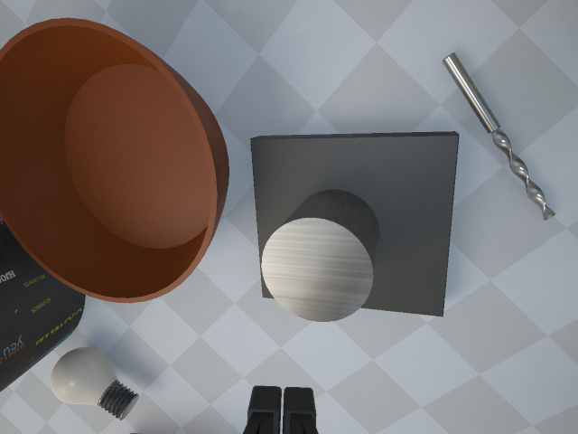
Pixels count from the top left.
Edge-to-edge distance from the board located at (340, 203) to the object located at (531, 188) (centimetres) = 0.9
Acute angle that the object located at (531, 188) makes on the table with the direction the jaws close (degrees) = 51
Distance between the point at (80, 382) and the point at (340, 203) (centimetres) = 19.0
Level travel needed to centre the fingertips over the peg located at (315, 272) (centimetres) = 3.7
